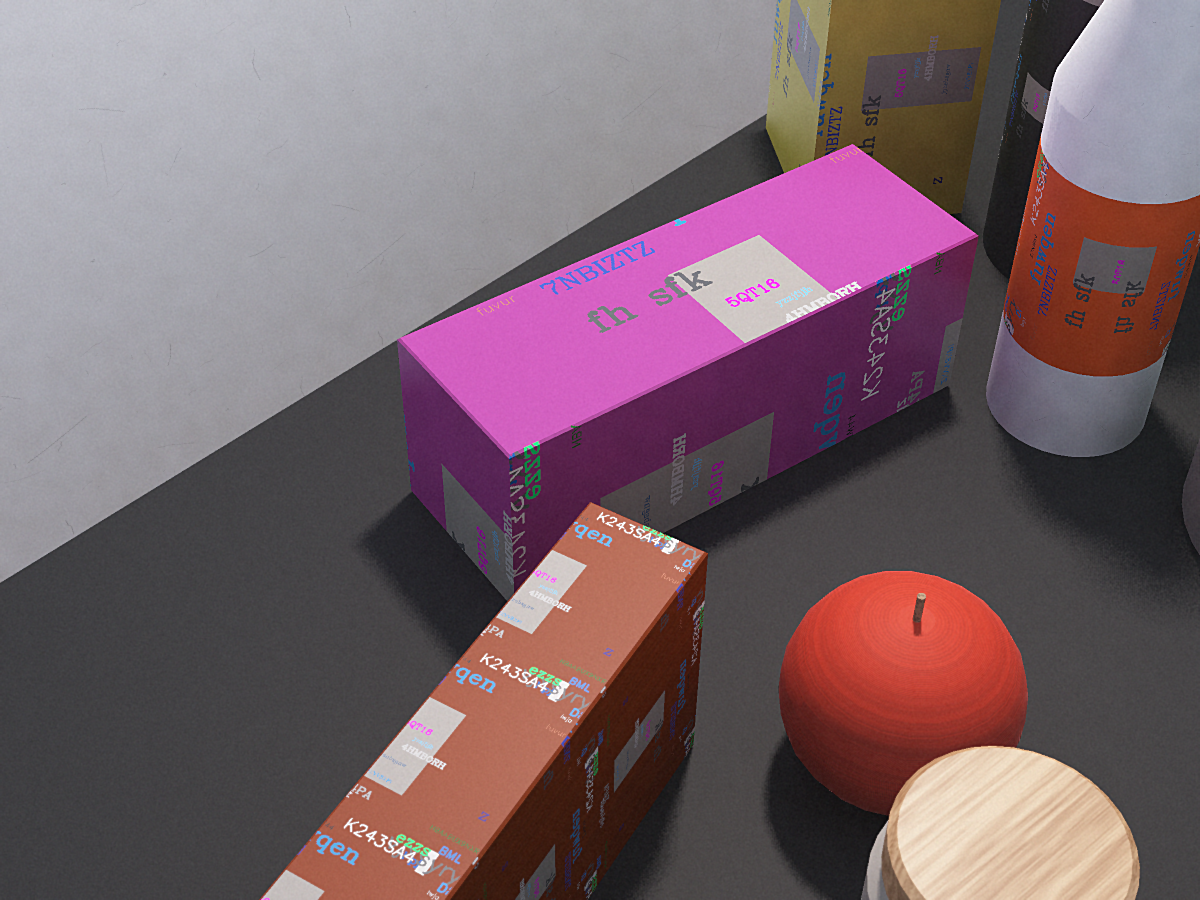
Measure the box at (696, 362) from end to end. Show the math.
Actual size ≈ 21.9 cm
Edges: (411, 487), (977, 240)
Apparent size = √((977 - 411)² + (487 - 240)²) = 618 px
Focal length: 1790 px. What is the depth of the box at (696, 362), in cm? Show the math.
Depth = focal length · actual size / apparent size = 1790 · 21.9 / 618 = 63.4 cm
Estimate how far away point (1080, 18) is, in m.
0.641
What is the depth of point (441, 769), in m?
0.446
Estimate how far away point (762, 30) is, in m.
1.440
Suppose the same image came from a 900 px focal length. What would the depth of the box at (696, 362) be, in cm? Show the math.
Depth = focal length · actual size / apparent size = 900 · 21.9 / 618 = 31.9 cm
